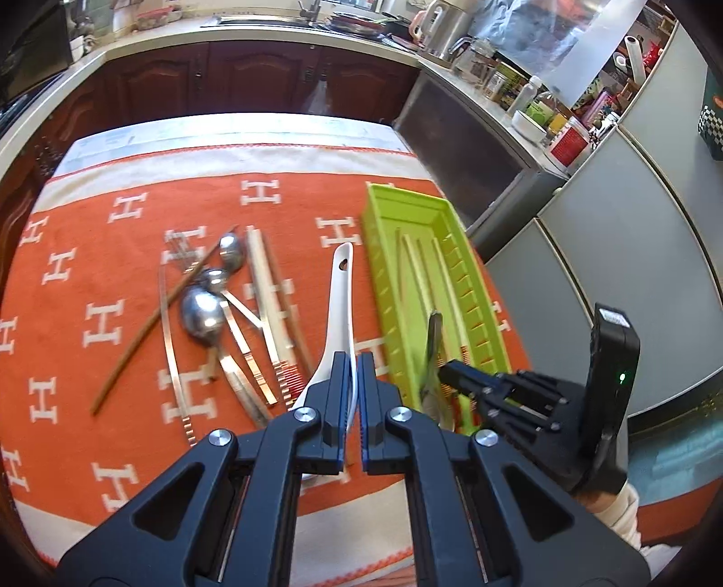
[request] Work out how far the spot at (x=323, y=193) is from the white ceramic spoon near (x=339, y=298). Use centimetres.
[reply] about 23.5 centimeters
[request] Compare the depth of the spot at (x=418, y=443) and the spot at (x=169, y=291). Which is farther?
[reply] the spot at (x=169, y=291)
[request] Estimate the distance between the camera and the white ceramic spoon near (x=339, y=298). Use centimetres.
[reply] about 14.8 centimeters
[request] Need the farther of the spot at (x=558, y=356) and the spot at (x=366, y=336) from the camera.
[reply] the spot at (x=558, y=356)
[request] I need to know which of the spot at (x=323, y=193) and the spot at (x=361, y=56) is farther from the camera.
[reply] the spot at (x=361, y=56)
